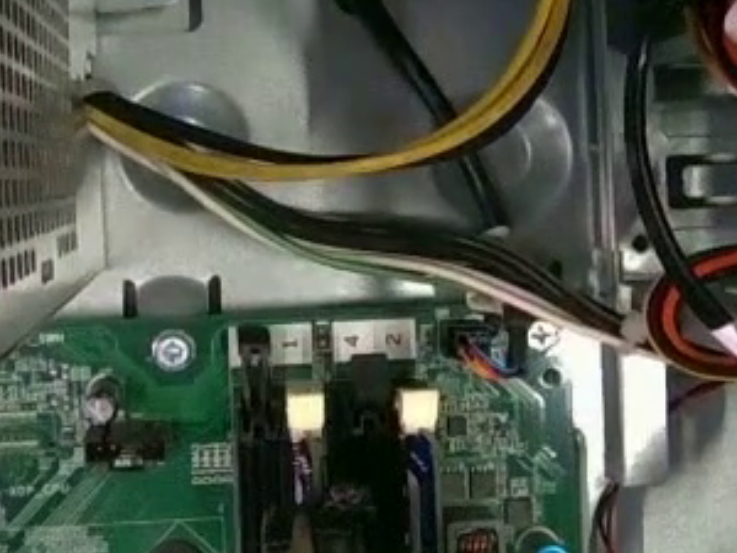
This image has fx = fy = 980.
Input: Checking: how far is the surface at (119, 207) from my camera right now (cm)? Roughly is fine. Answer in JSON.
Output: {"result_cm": 19}
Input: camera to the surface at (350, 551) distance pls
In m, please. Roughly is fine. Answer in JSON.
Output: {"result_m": 0.14}
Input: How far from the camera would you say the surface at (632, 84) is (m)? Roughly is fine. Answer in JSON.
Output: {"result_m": 0.15}
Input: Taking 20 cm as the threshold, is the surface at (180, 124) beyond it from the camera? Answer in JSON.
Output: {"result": false}
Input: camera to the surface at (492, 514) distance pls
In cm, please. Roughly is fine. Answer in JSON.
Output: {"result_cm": 20}
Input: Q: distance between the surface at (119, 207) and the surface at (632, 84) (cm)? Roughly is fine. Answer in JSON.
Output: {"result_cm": 10}
